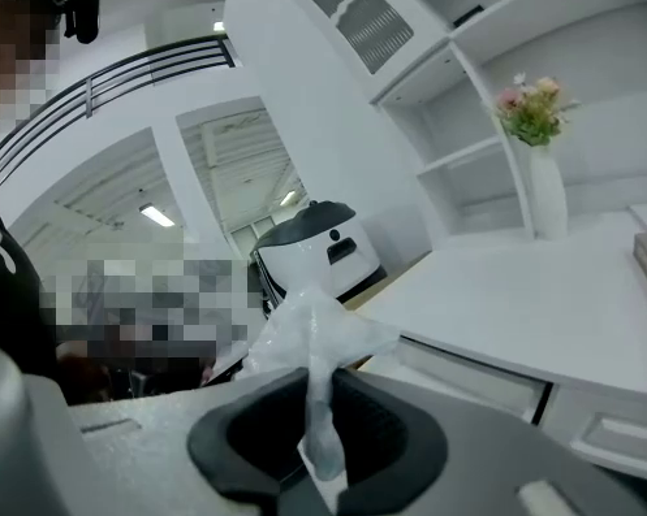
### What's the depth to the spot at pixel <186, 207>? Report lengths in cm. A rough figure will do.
~124 centimetres

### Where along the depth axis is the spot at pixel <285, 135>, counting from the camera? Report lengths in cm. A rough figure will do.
~152 centimetres

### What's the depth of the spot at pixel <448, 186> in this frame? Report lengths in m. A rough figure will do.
~0.62 metres

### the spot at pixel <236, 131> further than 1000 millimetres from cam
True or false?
True

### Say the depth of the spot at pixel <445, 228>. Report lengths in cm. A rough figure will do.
~59 centimetres

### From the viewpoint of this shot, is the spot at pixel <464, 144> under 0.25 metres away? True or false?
False

